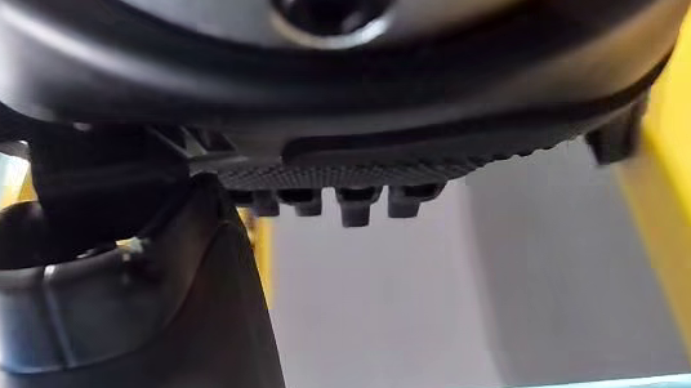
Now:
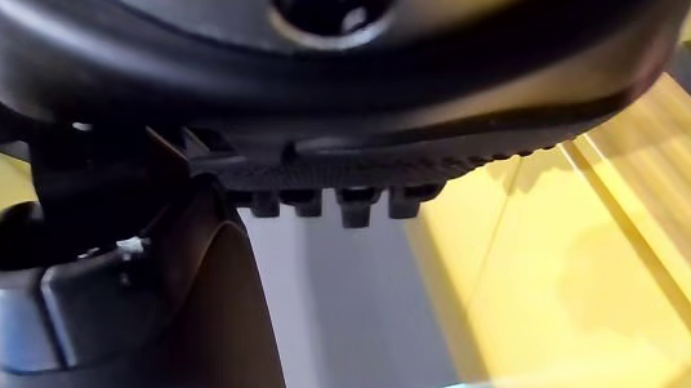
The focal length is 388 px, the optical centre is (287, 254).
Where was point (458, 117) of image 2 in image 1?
on the gripper
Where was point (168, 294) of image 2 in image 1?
on the gripper
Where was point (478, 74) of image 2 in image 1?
on the gripper
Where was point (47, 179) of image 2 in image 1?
on the gripper
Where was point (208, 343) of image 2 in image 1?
on the gripper
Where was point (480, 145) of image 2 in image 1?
on the gripper
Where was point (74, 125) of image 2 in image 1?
on the gripper
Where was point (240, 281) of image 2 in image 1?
on the gripper
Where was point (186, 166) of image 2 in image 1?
on the gripper
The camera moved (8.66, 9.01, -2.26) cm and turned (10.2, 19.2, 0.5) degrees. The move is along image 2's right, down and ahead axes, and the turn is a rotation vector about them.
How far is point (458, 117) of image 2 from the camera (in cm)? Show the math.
In image 1: it moves with the camera, so can't triangulate
Depth by eye: about 6.1 cm
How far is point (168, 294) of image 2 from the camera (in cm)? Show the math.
In image 1: it moves with the camera, so can't triangulate
Depth by eye: about 6.1 cm
